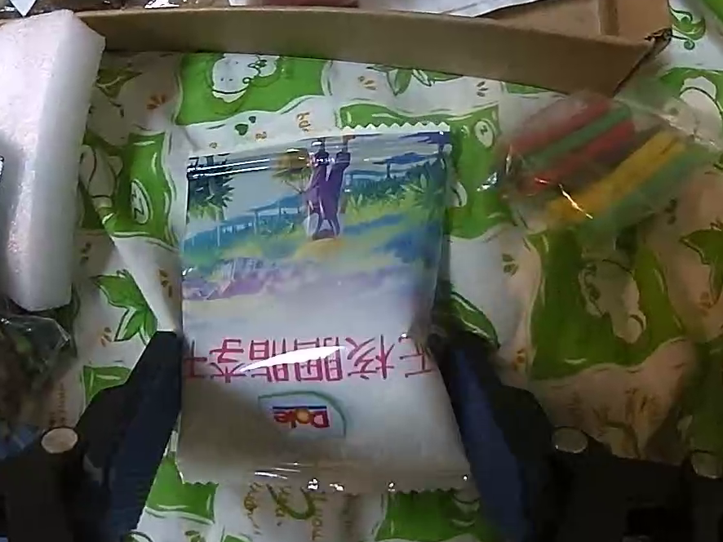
the Dole packet how wide
Measure in cm. Leave out the unit. 6
what is distance of the Dole packet to the camera
Measure in cm. Leave out the unit. 11
